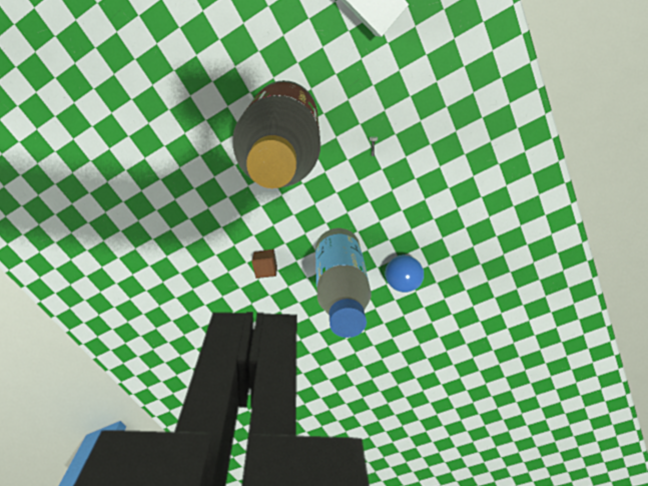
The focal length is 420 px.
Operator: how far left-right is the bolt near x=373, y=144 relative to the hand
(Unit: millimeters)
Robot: Something like 82 millimeters right.
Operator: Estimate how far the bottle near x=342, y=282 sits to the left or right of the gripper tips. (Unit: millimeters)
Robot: Best guess: 50 millimeters right.
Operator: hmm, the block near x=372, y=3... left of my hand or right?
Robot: Hmm, right.
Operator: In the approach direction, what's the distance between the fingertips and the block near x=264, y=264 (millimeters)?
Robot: Around 300 millimeters forward.
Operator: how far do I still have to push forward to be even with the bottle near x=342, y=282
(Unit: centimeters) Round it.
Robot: 22 centimeters or so.
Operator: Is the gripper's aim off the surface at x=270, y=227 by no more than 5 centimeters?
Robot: no
